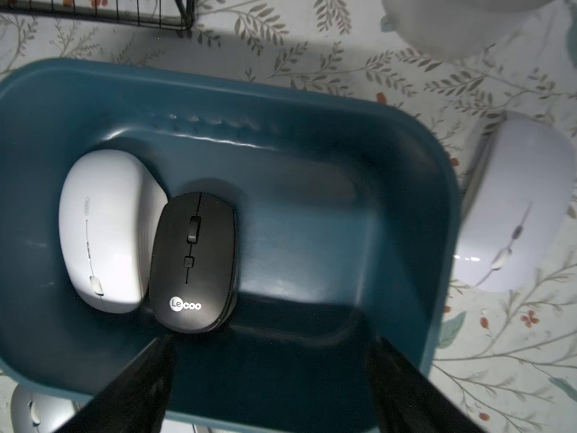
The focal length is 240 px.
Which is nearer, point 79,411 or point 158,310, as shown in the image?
point 79,411

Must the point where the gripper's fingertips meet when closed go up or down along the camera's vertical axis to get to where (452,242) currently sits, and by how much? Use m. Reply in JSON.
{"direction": "up", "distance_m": 0.038}

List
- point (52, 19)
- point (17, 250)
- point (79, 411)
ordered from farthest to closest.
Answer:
point (52, 19), point (17, 250), point (79, 411)

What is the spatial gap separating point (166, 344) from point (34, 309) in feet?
0.42

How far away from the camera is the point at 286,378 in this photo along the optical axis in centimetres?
15.7

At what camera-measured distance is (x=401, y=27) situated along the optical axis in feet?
0.55

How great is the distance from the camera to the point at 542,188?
0.17 metres

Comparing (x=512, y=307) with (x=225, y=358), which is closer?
(x=225, y=358)

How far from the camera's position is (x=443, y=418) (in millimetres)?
64

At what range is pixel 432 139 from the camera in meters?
0.12

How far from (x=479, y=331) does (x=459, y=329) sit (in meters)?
0.01

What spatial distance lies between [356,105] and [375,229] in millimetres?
90

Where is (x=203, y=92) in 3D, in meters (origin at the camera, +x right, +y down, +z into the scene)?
(-0.042, -0.057, 0.116)

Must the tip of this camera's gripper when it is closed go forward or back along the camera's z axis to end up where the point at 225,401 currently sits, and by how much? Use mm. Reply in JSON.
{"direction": "forward", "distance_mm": 41}

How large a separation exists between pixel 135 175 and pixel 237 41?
0.375 ft

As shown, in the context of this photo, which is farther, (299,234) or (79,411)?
(299,234)

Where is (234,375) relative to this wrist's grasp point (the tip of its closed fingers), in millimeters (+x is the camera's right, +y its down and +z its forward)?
(-29, 45, 58)

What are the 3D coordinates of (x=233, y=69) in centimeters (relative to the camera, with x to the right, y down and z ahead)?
(-4.0, -10.0, 17.3)

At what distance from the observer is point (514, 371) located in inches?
7.83

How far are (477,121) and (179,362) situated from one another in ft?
0.84

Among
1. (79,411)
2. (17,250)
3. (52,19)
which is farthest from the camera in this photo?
(52,19)

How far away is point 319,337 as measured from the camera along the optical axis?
0.606 ft

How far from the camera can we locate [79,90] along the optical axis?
123mm

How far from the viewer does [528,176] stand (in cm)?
16.9

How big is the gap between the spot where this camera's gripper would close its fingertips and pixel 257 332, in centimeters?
9.5

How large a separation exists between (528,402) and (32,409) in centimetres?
37.9

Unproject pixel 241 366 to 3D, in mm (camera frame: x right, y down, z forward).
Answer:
(-32, 92, 161)
